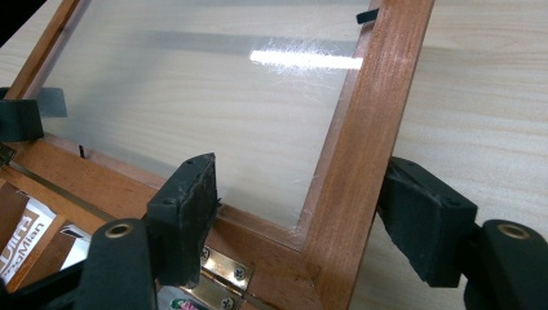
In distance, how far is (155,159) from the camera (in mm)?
200

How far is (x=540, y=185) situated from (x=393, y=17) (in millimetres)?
100

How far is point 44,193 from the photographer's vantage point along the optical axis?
0.13 m

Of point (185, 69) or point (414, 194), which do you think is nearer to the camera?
point (414, 194)

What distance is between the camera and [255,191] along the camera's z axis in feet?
0.54

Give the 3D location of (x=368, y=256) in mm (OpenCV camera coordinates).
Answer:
(44, 47, 130)

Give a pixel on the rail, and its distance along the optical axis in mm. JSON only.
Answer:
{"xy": [362, 142], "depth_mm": 84}

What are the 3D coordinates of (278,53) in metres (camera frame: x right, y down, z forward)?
(0.004, -0.076, 0.211)

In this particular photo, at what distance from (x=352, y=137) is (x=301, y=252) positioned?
3.7 centimetres

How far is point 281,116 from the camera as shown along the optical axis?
18.3 centimetres

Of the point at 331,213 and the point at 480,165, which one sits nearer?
the point at 331,213

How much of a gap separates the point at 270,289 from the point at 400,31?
0.09 m

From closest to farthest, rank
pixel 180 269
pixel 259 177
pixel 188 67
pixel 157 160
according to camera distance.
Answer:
pixel 180 269, pixel 259 177, pixel 157 160, pixel 188 67

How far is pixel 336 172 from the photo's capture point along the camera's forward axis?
84mm

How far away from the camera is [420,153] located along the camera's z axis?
144mm

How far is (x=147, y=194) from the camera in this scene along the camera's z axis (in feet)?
0.36

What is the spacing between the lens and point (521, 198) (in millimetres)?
121

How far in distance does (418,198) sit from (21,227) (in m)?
0.20
